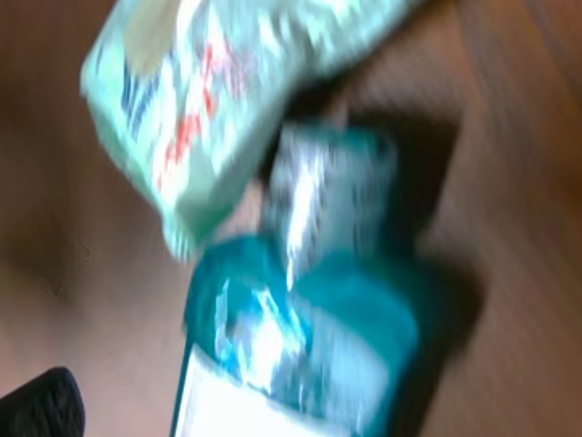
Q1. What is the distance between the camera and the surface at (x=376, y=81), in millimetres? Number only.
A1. 153

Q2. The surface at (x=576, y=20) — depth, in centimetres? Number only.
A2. 12

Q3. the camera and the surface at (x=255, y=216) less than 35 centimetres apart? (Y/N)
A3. Y

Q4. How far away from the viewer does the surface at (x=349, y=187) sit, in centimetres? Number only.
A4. 13

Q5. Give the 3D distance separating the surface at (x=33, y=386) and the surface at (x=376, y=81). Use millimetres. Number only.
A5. 116

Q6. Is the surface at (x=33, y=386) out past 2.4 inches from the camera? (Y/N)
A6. Y

